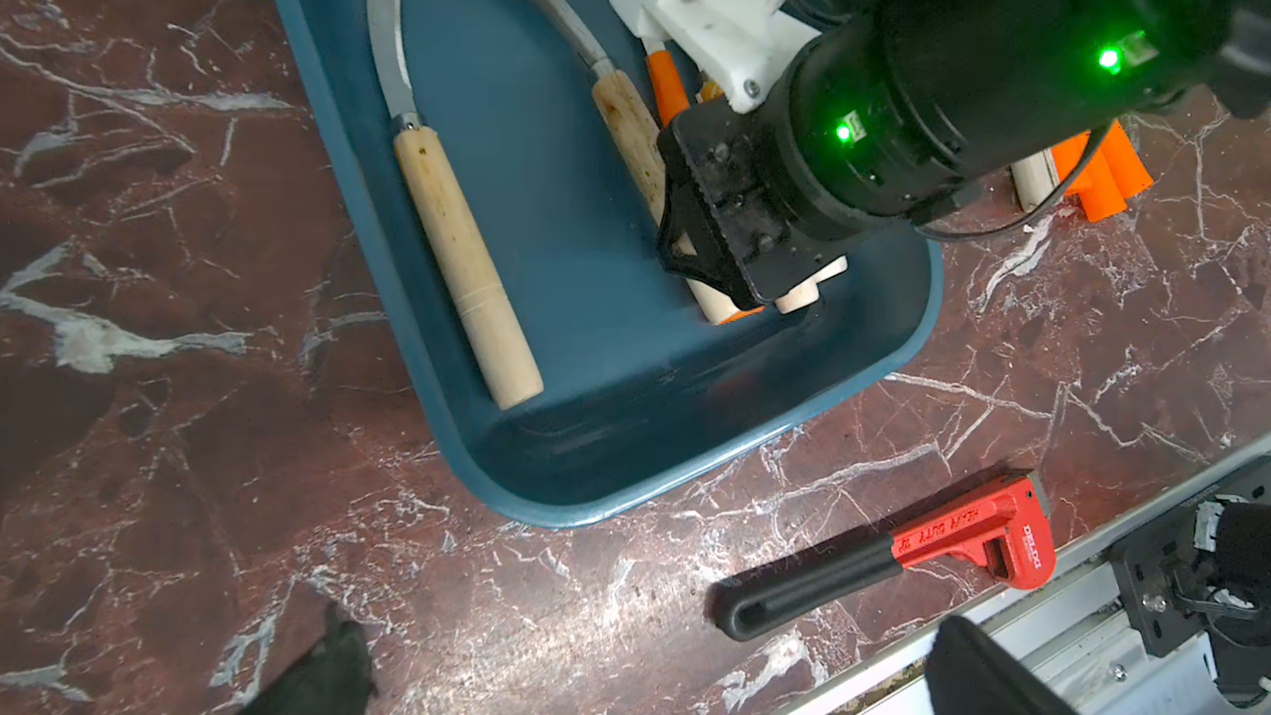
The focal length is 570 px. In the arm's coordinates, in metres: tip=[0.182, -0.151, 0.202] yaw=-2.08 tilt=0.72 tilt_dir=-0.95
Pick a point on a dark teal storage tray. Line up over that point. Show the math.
Dark teal storage tray: pixel (666, 393)
Spot straight below the gripper: (535, 527)
Offset right in the picture ~ 0.076 m
Offset up in the picture ~ 0.049 m
Picture right, in the arm's axes = (cos(yaw), sin(yaw)) = (cos(-2.08), sin(-2.08)) = (-0.487, -0.873)
Picture up, in the arm's axes = (-sin(yaw), cos(yaw)) = (0.873, -0.487)
Move = offset right * picture right + offset up * picture up = 0.076 * (-0.487, -0.873) + 0.049 * (0.873, -0.487) = (0.006, -0.090) m
Target = tip + move = (0.182, -0.151) + (0.006, -0.090) = (0.188, -0.241) m
Distance to move = sqrt(0.006**2 + (-0.090)**2) = 0.090 m
Already lined up (within 0.02 m)? 0.090 >= 0.02, so no
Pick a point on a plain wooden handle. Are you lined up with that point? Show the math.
Plain wooden handle: pixel (621, 106)
Spot straight below the gripper: (535, 527)
Offset right in the picture ~ 0.045 m
Offset up in the picture ~ 0.182 m
Picture right, in the arm's axes = (cos(yaw), sin(yaw)) = (cos(-2.08), sin(-2.08)) = (-0.487, -0.873)
Picture up, in the arm's axes = (-sin(yaw), cos(yaw)) = (0.873, -0.487)
Move = offset right * picture right + offset up * picture up = 0.045 * (-0.487, -0.873) + 0.182 * (0.873, -0.487) = (0.137, -0.128) m
Target = tip + move = (0.182, -0.151) + (0.137, -0.128) = (0.319, -0.279) m
Distance to move = sqrt(0.137**2 + (-0.128)**2) = 0.187 m
Lined up (within 0.02 m)? 0.187 >= 0.02, so no
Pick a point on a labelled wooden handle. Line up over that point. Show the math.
Labelled wooden handle: pixel (474, 284)
Spot straight below the gripper: (535, 527)
Offset right in the picture ~ -0.022 m
Offset up in the picture ~ 0.093 m
Picture right, in the arm's axes = (cos(yaw), sin(yaw)) = (cos(-2.08), sin(-2.08)) = (-0.487, -0.873)
Picture up, in the arm's axes = (-sin(yaw), cos(yaw)) = (0.873, -0.487)
Move = offset right * picture right + offset up * picture up = -0.022 * (-0.487, -0.873) + 0.093 * (0.873, -0.487) = (0.092, -0.026) m
Target = tip + move = (0.182, -0.151) + (0.092, -0.026) = (0.274, -0.177) m
Distance to move = sqrt(0.092**2 + (-0.026)**2) = 0.096 m
Already lined up (within 0.02 m)? 0.096 >= 0.02, so no
